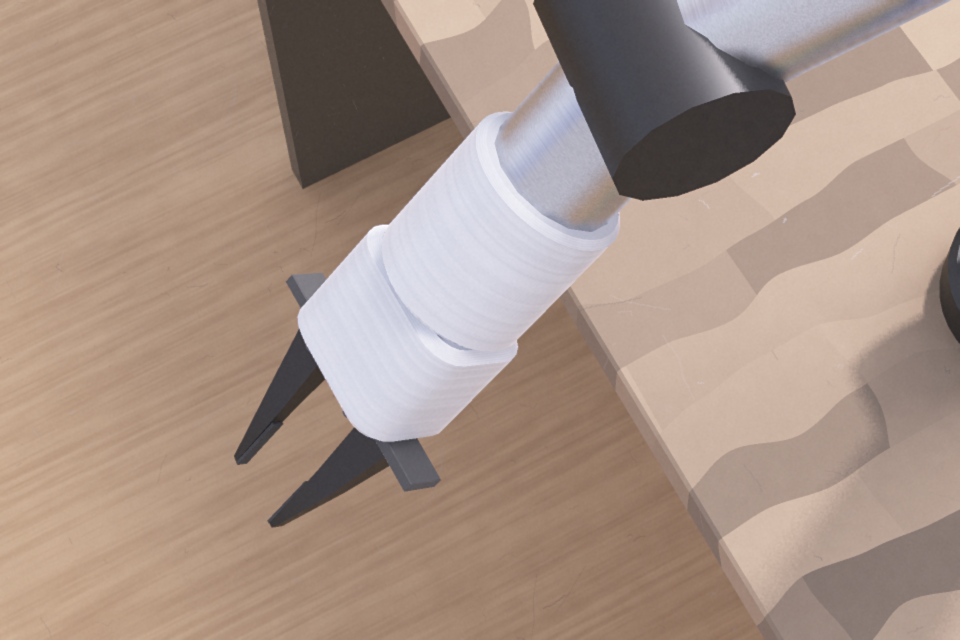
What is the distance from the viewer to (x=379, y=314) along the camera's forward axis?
3.177ft

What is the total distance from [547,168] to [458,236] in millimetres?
47

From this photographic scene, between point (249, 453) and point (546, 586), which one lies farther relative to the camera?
point (546, 586)

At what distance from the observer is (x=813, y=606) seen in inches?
46.23

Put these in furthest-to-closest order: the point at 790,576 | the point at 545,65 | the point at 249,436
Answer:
the point at 545,65 > the point at 790,576 > the point at 249,436

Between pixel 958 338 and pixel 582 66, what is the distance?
1.344 feet

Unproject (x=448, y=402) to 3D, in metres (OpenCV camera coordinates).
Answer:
(-0.013, 0.034, 0.986)

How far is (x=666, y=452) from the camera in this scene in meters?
1.208

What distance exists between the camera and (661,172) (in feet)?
2.928

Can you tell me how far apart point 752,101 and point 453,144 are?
43.17 inches

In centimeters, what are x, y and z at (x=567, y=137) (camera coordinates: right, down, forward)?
(3.3, -6.9, 89.9)

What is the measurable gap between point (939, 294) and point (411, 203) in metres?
0.383

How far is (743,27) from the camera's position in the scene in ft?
2.810

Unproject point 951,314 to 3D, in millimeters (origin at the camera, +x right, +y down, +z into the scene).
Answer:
(240, -3, 1214)

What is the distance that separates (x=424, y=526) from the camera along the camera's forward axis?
182.8 centimetres

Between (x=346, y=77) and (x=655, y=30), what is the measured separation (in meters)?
0.970

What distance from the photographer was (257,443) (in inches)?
41.70

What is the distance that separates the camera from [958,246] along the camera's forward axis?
121.0 cm

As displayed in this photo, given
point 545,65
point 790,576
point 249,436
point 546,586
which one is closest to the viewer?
point 249,436

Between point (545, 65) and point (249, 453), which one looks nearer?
point (249, 453)

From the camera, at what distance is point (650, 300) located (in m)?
1.239

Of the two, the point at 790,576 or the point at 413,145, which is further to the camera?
the point at 413,145

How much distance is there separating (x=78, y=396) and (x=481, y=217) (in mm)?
1010
